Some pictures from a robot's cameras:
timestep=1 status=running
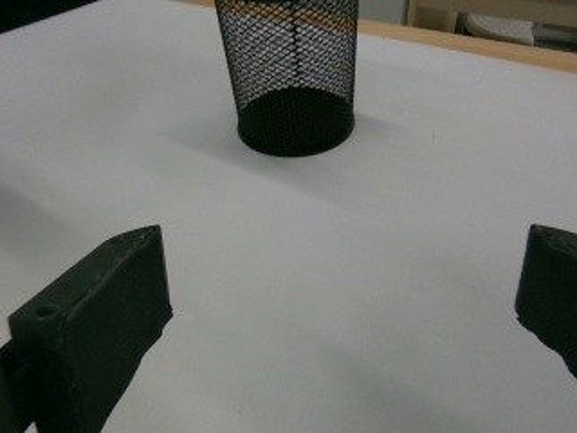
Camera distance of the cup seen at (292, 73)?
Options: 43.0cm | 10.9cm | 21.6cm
21.6cm
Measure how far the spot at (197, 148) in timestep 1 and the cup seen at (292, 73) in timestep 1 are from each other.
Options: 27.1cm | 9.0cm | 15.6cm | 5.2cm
9.0cm
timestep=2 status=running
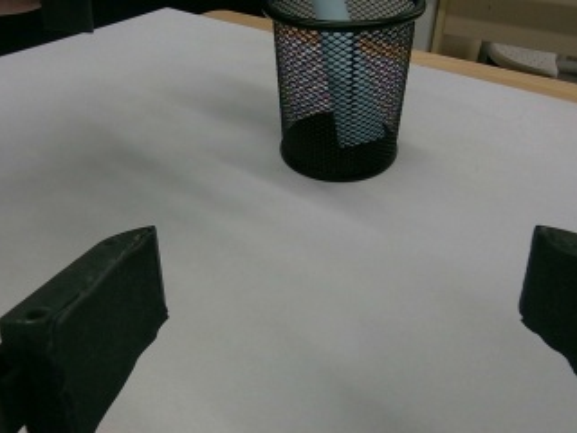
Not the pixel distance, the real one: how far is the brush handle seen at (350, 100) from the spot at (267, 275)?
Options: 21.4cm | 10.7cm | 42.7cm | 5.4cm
10.7cm
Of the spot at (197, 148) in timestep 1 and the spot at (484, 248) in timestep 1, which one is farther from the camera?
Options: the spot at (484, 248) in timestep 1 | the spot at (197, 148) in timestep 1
the spot at (197, 148) in timestep 1
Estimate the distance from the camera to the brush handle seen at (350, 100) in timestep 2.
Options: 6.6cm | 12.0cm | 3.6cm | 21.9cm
21.9cm
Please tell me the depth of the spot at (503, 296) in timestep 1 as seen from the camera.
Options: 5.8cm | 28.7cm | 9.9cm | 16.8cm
16.8cm
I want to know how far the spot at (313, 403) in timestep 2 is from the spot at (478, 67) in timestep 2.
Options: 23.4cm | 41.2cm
41.2cm
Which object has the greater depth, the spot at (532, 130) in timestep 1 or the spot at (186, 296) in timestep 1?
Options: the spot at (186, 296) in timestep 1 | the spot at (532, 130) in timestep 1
the spot at (532, 130) in timestep 1
